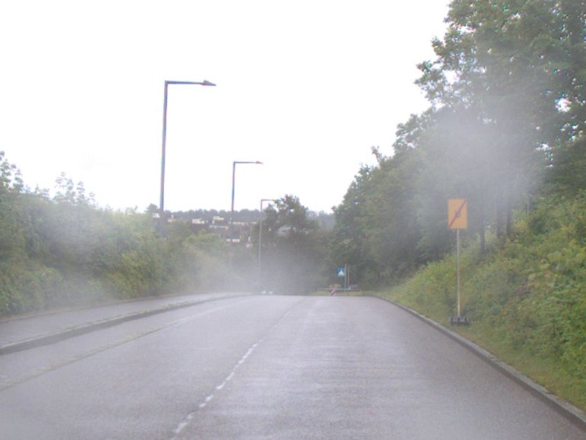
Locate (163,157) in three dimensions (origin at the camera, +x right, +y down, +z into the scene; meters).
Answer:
(-5.06, -2.35, 47.35)

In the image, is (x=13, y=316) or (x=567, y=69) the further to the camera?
(x=13, y=316)

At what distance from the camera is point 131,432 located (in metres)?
9.90

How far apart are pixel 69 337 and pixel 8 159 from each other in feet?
33.4

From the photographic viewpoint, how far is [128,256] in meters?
42.3

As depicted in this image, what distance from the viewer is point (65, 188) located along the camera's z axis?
37474 millimetres

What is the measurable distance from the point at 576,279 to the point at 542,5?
758 centimetres

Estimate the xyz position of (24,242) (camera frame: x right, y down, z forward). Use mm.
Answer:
(-6016, 473, 27066)

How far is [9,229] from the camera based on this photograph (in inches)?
1019

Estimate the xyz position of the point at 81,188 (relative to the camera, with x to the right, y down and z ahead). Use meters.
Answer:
(-6.59, -0.92, 37.76)

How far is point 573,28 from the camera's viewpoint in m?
23.4

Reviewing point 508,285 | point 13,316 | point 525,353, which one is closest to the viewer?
point 525,353

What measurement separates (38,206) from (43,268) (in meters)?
2.29

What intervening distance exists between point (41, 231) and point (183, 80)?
1734cm

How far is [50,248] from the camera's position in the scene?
102 feet

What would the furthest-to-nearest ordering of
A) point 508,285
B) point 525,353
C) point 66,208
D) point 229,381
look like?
point 66,208 > point 508,285 > point 525,353 > point 229,381

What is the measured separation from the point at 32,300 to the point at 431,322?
9.17 metres

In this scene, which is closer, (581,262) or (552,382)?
(552,382)

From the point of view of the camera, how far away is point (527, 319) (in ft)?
59.2

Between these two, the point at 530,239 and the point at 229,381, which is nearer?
the point at 229,381

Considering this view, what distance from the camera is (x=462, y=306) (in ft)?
89.1

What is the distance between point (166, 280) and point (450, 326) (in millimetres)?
22948

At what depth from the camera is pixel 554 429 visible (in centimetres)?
1036
